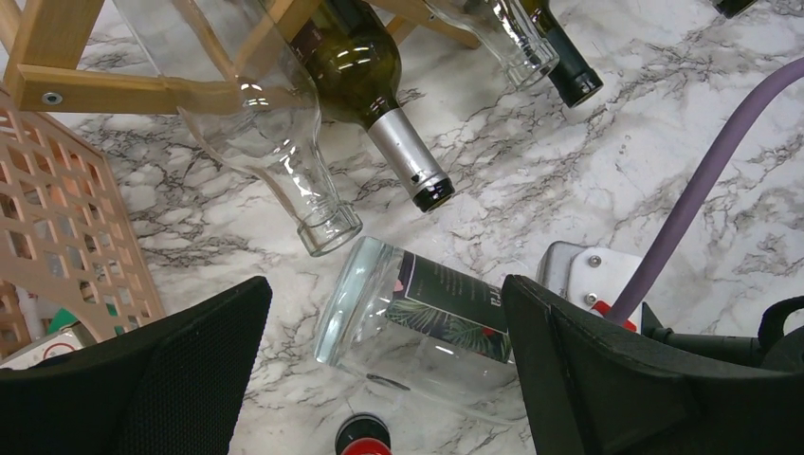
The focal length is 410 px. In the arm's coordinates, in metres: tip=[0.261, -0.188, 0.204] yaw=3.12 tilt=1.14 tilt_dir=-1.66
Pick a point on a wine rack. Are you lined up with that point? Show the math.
Wine rack: at (45, 30)
Going straight down, the gripper lands at: (360, 317)
Error right in the picture ≈ -0.137 m
Error up in the picture ≈ 0.100 m
Picture right, in the arm's axes = (cos(yaw), sin(yaw)) = (cos(3.12), sin(3.12)) = (-1.000, 0.022)
Picture up, in the arm's axes = (-sin(yaw), cos(yaw)) = (-0.022, -1.000)
Move = error right × picture right + error up × picture up = -0.137 × (-1.000, 0.022) + 0.100 × (-0.022, -1.000) = (0.135, -0.103) m
New position = tip + move = (0.261, -0.188) + (0.135, -0.103) = (0.396, -0.291) m
Distance to move = √(0.135² + (-0.103)²) = 0.170 m
Lined up (within 0.02 m)? 0.170 ≥ 0.02, so no
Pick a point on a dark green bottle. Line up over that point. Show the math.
Dark green bottle: at (344, 46)
Going straight down, the gripper lands at: (360, 317)
Error right in the picture ≈ -0.021 m
Error up in the picture ≈ 0.164 m
Picture right, in the arm's axes = (cos(yaw), sin(yaw)) = (cos(3.12), sin(3.12)) = (-1.000, 0.022)
Picture up, in the arm's axes = (-sin(yaw), cos(yaw)) = (-0.022, -1.000)
Move = error right × picture right + error up × picture up = -0.021 × (-1.000, 0.022) + 0.164 × (-0.022, -1.000) = (0.017, -0.164) m
New position = tip + move = (0.261, -0.188) + (0.017, -0.164) = (0.278, -0.352) m
Distance to move = √(0.017² + (-0.164)²) = 0.165 m
Lined up before moving (within 0.02 m)? 0.165 ≥ 0.02, so no
